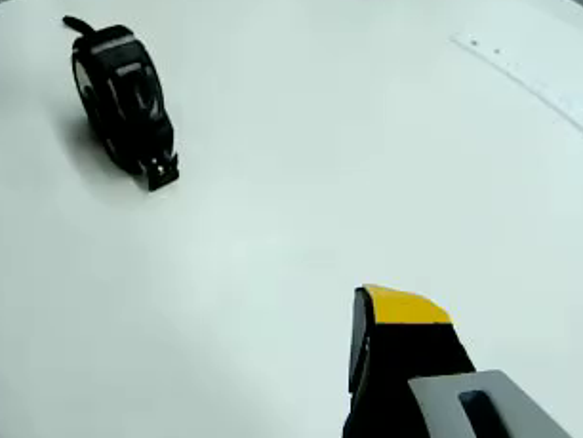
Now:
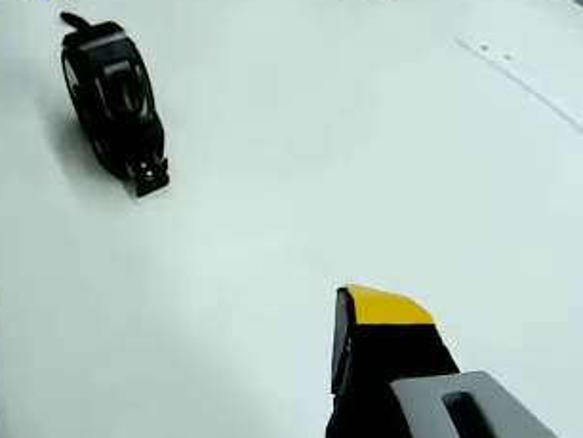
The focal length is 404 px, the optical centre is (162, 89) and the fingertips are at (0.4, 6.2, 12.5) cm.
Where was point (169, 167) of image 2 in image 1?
[178, 162]
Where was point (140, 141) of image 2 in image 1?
[151, 139]
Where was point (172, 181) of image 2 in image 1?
[181, 178]
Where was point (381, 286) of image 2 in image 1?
[398, 286]
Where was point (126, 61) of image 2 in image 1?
[137, 63]
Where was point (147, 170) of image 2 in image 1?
[158, 165]
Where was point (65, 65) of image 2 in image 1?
[76, 67]
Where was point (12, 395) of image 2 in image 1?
[4, 393]
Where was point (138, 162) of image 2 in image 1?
[149, 158]
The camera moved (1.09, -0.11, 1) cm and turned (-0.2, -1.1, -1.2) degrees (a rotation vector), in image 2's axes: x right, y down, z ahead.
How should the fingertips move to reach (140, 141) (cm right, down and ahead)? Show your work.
Match in image 1: (151, 139)
Lens distortion: small
Without the rotation = (151, 139) rotated by (0.2, 1.1, 1.2) degrees = (158, 137)
Parallax in x = 158 - 140 = 18 px
Pixels from centre = 158 - 162 = -4 px
Depth = (focal length × move right - pixels from centre × move ahead) / parallax = (404 × 1.09 - (-4) × 1) / 18 = (440.36 - (-4)) / 18 = 444.36 / 18 = 24.7 cm
Right of the camera = (x - centre x) × depth / focal length = (140 - 162) × 24.7 / 404 = -1.3 cm
Down from the camera = (y - centre y) × depth / focal length = (141 - 89) × 24.7 / 404 = 3.2 cm
From the fingertips = (right, down, depth) - fingertips = (-1.3, 3.2, 24.7) - (0.4, 6.2, 12.5) = (-1.7, -3.0, 12.2) cm
Would closing now pinch that exact spot? no
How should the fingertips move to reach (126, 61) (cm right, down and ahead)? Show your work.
Match in image 1: (137, 63)
Lens distortion: small
Without the rotation = (137, 63) rotated by (0.2, 1.1, 1.2) degrees = (145, 61)
Parallax in x = 145 - 126 = 19 px
Pixels from centre = 145 - 162 = -17 px
Depth = (focal length × move right - pixels from centre × move ahead) / parallax = (404 × 1.09 - (-17) × 1) / 19 = (440.36 - (-17)) / 19 = 457.36 / 19 = 24.1 cm
Right of the camera = (x - centre x) × depth / focal length = (126 - 162) × 24.1 / 404 = -2.1 cm
Down from the camera = (y - centre y) × depth / focal length = (61 - 89) × 24.1 / 404 = -1.7 cm
From the fingertips = (right, down, depth) - fingertips = (-2.1, -1.7, 24.1) - (0.4, 6.2, 12.5) = (-2.5, -7.9, 11.6) cm
Would closing now pinch that exact spot? no
